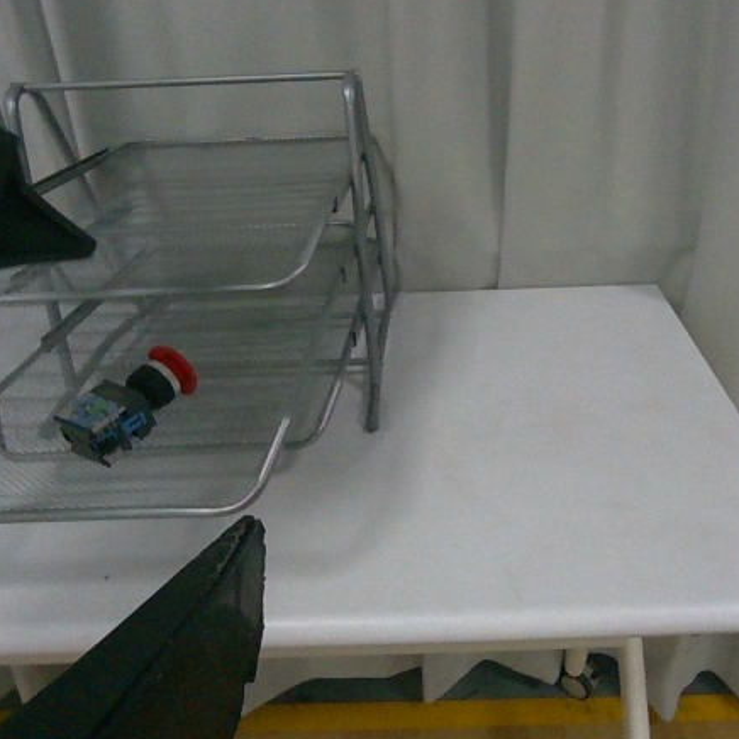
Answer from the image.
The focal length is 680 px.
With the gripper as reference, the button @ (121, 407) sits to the left.
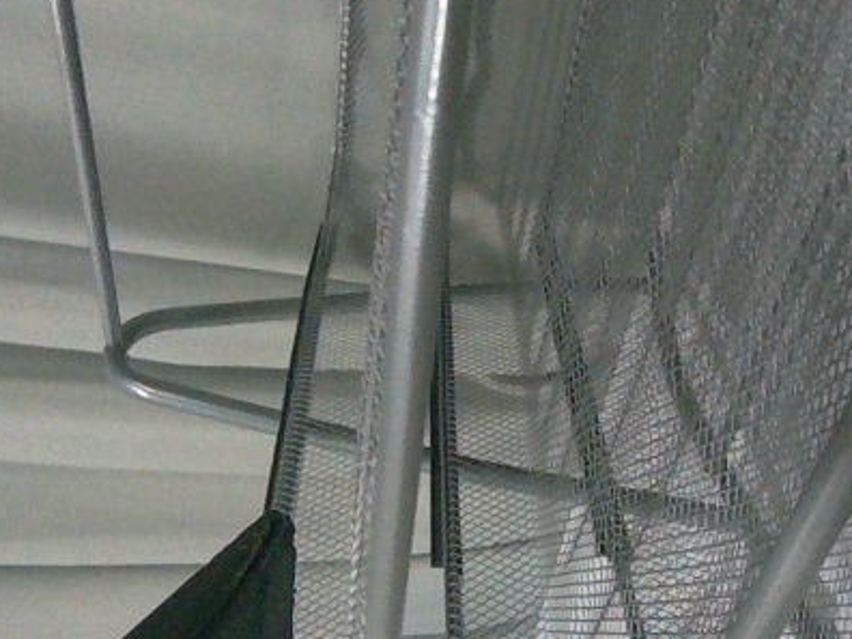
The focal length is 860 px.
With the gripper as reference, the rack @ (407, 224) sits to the left.
